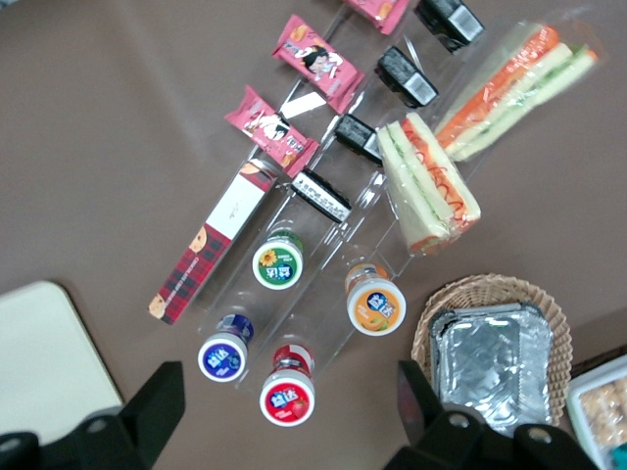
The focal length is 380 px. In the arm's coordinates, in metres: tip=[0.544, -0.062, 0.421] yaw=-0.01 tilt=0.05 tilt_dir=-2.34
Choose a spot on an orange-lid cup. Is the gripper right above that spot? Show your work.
Orange-lid cup: pixel (375, 305)
Going straight down, the gripper lands at: (322, 225)
Gap right in the picture: about 0.055 m
Gap up in the picture: about -0.045 m
Picture right, in the arm's axes = (cos(yaw), sin(yaw)) = (cos(-0.01), sin(-0.01)) = (1.000, -0.010)
Picture up, in the arm's axes = (-sin(yaw), cos(yaw)) = (0.010, 1.000)
Move = gap right * picture right + gap up * picture up = 0.055 * (1.000, -0.010) + (-0.045) * (0.010, 1.000) = (0.055, -0.046) m
Target = tip + move = (0.544, -0.062) + (0.055, -0.046) = (0.599, -0.108) m
Distance to move = sqrt(0.055^2 + (-0.046)^2) = 0.072 m
Lined up (within 0.02 m)? 0.072 >= 0.02, so no
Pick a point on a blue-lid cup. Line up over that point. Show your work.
Blue-lid cup: pixel (222, 354)
Going straight down, the gripper lands at: (322, 225)
Gap right in the picture: about -0.112 m
Gap up in the picture: about -0.126 m
Picture right, in the arm's axes = (cos(yaw), sin(yaw)) = (cos(-0.01), sin(-0.01)) = (1.000, -0.010)
Picture up, in the arm's axes = (-sin(yaw), cos(yaw)) = (0.010, 1.000)
Move = gap right * picture right + gap up * picture up = -0.112 * (1.000, -0.010) + (-0.126) * (0.010, 1.000) = (-0.113, -0.125) m
Target = tip + move = (0.544, -0.062) + (-0.113, -0.125) = (0.431, -0.187) m
Distance to move = sqrt((-0.113)^2 + (-0.125)^2) = 0.169 m
Lined up to begin with (within 0.02 m)? 0.169 >= 0.02, so no
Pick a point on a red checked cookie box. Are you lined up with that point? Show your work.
Red checked cookie box: pixel (210, 247)
Going straight down, the gripper lands at: (322, 225)
Gap right in the picture: about -0.138 m
Gap up in the picture: about -0.011 m
Picture right, in the arm's axes = (cos(yaw), sin(yaw)) = (cos(-0.01), sin(-0.01)) = (1.000, -0.010)
Picture up, in the arm's axes = (-sin(yaw), cos(yaw)) = (0.010, 1.000)
Move = gap right * picture right + gap up * picture up = -0.138 * (1.000, -0.010) + (-0.011) * (0.010, 1.000) = (-0.138, -0.010) m
Target = tip + move = (0.544, -0.062) + (-0.138, -0.010) = (0.406, -0.072) m
Distance to move = sqrt((-0.138)^2 + (-0.010)^2) = 0.138 m
Lined up (within 0.02 m)? 0.138 >= 0.02, so no
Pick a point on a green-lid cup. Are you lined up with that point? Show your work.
Green-lid cup: pixel (276, 265)
Going straight down, the gripper lands at: (322, 225)
Gap right in the picture: about -0.046 m
Gap up in the picture: about -0.021 m
Picture right, in the arm's axes = (cos(yaw), sin(yaw)) = (cos(-0.01), sin(-0.01)) = (1.000, -0.010)
Picture up, in the arm's axes = (-sin(yaw), cos(yaw)) = (0.010, 1.000)
Move = gap right * picture right + gap up * picture up = -0.046 * (1.000, -0.010) + (-0.021) * (0.010, 1.000) = (-0.046, -0.021) m
Target = tip + move = (0.544, -0.062) + (-0.046, -0.021) = (0.498, -0.083) m
Distance to move = sqrt((-0.046)^2 + (-0.021)^2) = 0.051 m
Lined up (within 0.02 m)? 0.051 >= 0.02, so no
